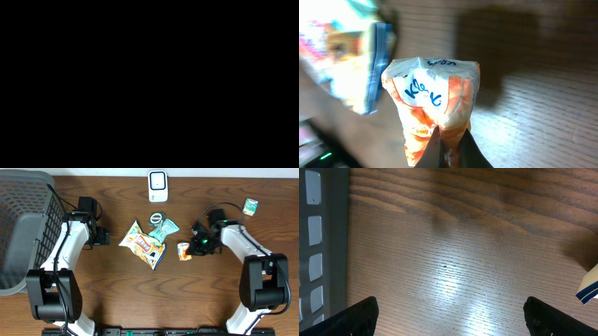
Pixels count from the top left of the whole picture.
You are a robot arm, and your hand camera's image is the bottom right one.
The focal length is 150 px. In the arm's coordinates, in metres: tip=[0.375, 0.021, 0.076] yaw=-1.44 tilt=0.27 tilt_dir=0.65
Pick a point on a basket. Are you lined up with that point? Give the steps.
Basket: pixel (318, 238)
Spot straight below the gripper: (458, 265)
Gap right in the image ≈ -0.129 m
Gap up in the image ≈ 0.035 m
Image right, in the arm's axes = (cos(yaw), sin(yaw)) = (cos(-1.44), sin(-1.44)) = (0.130, -0.991)
Image up, in the arm's axes = (-sin(yaw), cos(yaw)) = (0.991, 0.130)
Move = gap right × image right + gap up × image up = -0.129 × (0.130, -0.991) + 0.035 × (0.991, 0.130) = (0.018, 0.132) m
Goal = tip + move = (0.375, 0.021) + (0.018, 0.132) = (0.393, 0.153) m
Length of the move = √(0.018² + 0.132²) = 0.133 m
Lined up (within 0.02 m)? 0.133 ≥ 0.02, so no
